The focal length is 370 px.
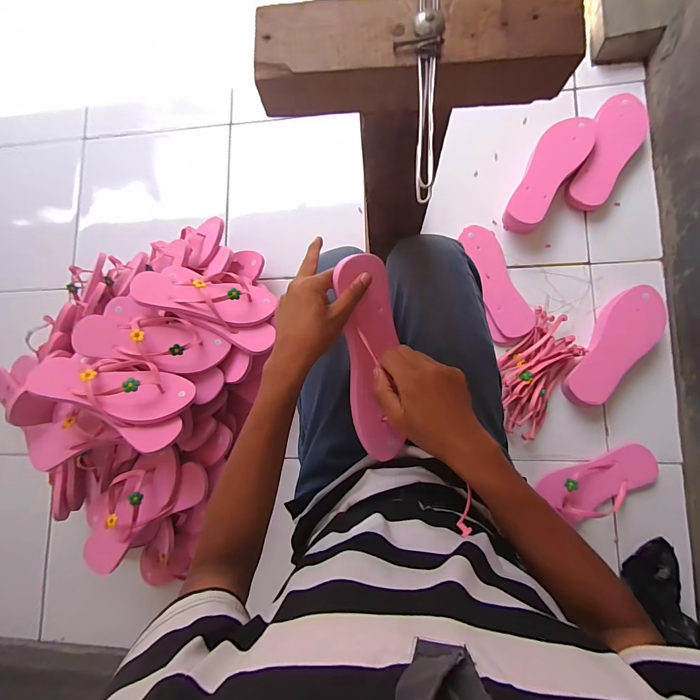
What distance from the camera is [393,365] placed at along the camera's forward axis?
0.37 meters

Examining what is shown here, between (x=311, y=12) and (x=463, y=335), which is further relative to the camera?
(x=463, y=335)

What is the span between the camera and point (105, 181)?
0.97 meters

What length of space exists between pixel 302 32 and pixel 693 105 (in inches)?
31.51

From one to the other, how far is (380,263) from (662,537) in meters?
0.72

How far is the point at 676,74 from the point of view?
0.69 m

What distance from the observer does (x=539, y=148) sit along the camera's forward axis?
734 mm

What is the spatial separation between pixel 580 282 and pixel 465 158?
35.8 cm

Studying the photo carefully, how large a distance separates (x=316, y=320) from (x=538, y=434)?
0.56 m

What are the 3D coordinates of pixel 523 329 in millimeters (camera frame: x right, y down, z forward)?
(345, -41, 730)

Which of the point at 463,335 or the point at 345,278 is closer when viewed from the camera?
the point at 345,278

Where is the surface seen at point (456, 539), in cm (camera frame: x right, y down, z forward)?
(9.7, 17.2, 33.3)

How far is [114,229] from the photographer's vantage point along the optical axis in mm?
940

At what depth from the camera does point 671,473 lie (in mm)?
671

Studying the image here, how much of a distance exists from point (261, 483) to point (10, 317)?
1215 millimetres

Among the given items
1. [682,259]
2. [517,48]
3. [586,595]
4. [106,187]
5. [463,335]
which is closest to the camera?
[517,48]

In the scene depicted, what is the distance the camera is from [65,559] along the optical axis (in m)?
0.82

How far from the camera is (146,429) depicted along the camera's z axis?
570 mm

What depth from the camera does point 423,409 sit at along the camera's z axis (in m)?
0.36

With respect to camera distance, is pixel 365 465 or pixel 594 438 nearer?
pixel 365 465

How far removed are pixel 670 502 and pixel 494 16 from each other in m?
0.82

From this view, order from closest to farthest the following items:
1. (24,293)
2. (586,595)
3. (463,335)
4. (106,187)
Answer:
1. (586,595)
2. (463,335)
3. (106,187)
4. (24,293)

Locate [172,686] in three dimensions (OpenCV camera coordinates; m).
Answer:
(-0.106, 0.199, 0.217)
